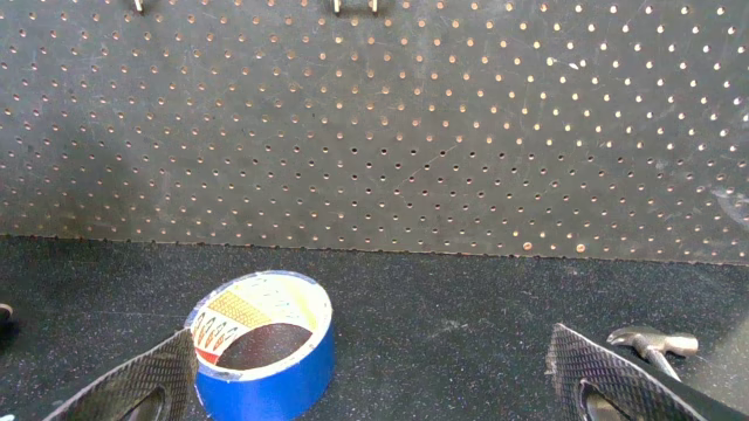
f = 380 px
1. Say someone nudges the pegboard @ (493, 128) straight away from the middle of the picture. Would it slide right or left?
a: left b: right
b
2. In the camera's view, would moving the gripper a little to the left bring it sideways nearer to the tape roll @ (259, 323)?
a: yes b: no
a
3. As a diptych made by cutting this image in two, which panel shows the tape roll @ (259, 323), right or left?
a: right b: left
b
